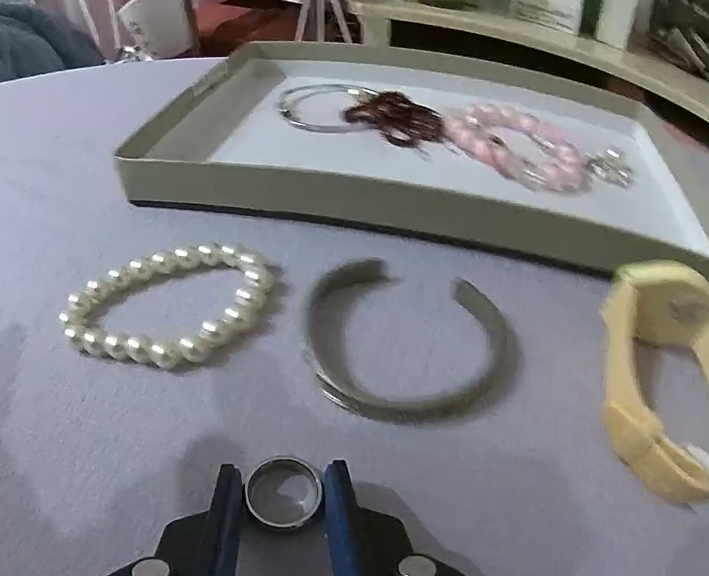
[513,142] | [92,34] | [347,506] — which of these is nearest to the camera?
[347,506]

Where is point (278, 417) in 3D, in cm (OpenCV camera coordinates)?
(-2.2, 3.8, 13.8)

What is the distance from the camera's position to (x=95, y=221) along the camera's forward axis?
20.7 centimetres

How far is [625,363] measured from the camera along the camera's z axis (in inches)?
5.23

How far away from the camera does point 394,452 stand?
131mm

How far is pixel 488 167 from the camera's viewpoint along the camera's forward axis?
0.245m

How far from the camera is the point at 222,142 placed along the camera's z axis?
0.259 meters

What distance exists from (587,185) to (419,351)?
0.161 m

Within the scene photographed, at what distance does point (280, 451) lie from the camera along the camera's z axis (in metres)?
0.130

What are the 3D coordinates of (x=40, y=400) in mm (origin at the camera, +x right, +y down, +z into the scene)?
(-106, 36, 136)

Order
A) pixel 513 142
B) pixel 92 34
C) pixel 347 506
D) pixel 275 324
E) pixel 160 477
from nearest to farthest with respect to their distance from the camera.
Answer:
pixel 347 506, pixel 160 477, pixel 275 324, pixel 513 142, pixel 92 34

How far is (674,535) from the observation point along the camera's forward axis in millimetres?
112

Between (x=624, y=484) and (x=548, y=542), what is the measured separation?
1.38 inches

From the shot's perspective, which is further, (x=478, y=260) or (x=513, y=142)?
(x=513, y=142)

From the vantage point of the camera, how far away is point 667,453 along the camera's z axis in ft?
0.373

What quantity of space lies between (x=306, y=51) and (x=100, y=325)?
10.24 inches

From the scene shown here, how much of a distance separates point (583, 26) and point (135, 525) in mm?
822

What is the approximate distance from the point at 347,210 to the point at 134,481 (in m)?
0.129

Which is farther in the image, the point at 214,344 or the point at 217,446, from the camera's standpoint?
the point at 214,344

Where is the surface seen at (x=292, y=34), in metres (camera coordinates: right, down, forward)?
(-0.080, -0.391, 0.665)

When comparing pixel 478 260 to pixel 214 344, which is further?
pixel 478 260

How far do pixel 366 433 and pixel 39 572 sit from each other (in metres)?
0.105

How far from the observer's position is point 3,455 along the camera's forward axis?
119 mm
